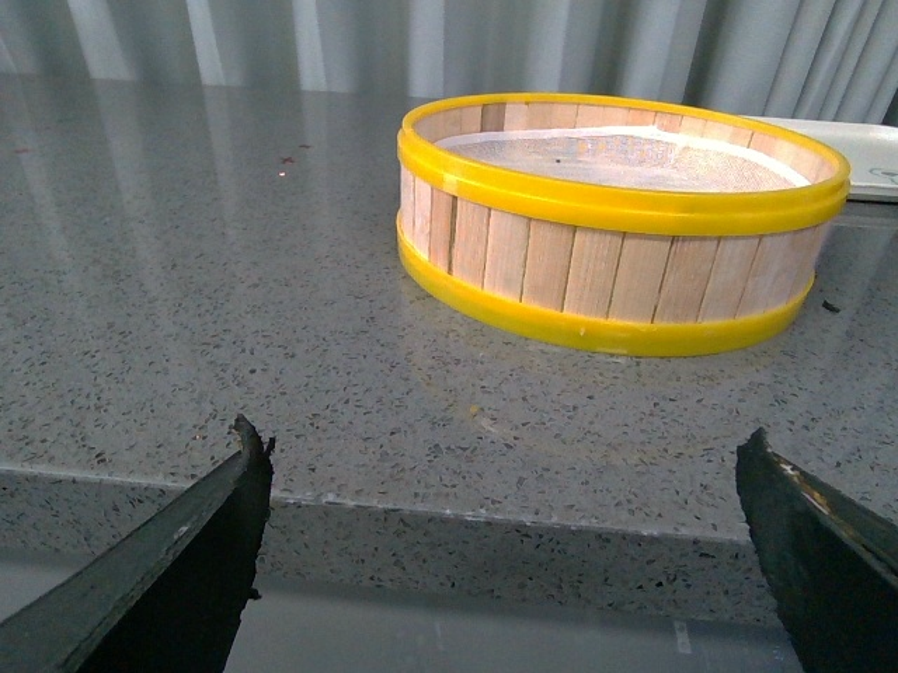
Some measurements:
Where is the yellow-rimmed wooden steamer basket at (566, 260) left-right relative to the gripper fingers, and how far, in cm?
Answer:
3.7 centimetres to the right
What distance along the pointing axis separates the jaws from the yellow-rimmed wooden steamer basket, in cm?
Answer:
about 12.6 centimetres
